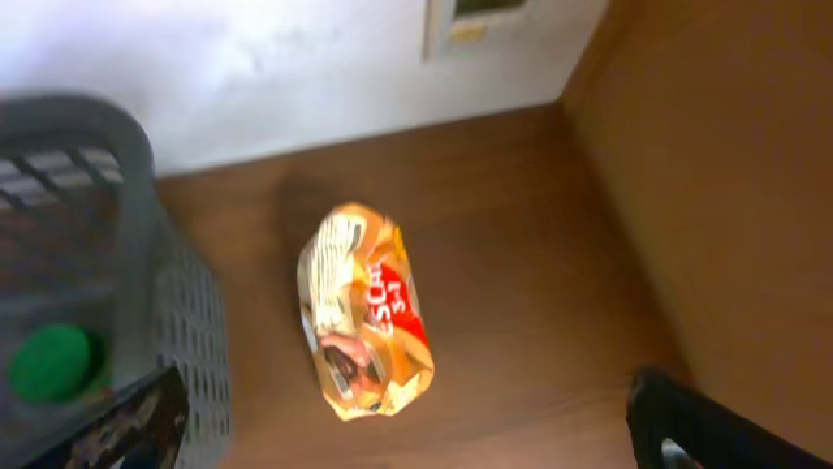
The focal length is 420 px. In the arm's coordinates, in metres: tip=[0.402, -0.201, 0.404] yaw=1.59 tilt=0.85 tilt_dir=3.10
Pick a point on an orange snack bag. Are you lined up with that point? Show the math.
Orange snack bag: pixel (359, 306)
Spot straight below the gripper: (391, 413)
Error right in the picture ≈ -0.031 m
Error up in the picture ≈ 0.090 m
Picture right, in the arm's axes = (cos(yaw), sin(yaw)) = (cos(1.59), sin(1.59)) = (-0.019, 1.000)
Picture up, in the arm's axes = (-sin(yaw), cos(yaw)) = (-1.000, -0.019)
Move = error right · picture right + error up · picture up = -0.031 · (-0.019, 1.000) + 0.090 · (-1.000, -0.019) = (-0.089, -0.033) m
New position = tip + move = (0.402, -0.201) + (-0.089, -0.033) = (0.313, -0.234) m
Length of the move = √((-0.089)² + (-0.033)²) = 0.095 m
Lined up (within 0.02 m)? 0.095 ≥ 0.02, so no
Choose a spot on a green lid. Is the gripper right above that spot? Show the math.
Green lid: pixel (50, 370)
Spot straight below the gripper: (391, 413)
Error right in the picture ≈ -0.303 m
Error up in the picture ≈ 0.033 m
Picture right, in the arm's axes = (cos(yaw), sin(yaw)) = (cos(1.59), sin(1.59)) = (-0.019, 1.000)
Picture up, in the arm's axes = (-sin(yaw), cos(yaw)) = (-1.000, -0.019)
Move = error right · picture right + error up · picture up = -0.303 · (-0.019, 1.000) + 0.033 · (-1.000, -0.019) = (-0.027, -0.304) m
New position = tip + move = (0.402, -0.201) + (-0.027, -0.304) = (0.375, -0.505) m
Length of the move = √((-0.027)² + (-0.304)²) = 0.305 m
Lined up (within 0.02 m)? 0.305 ≥ 0.02, so no
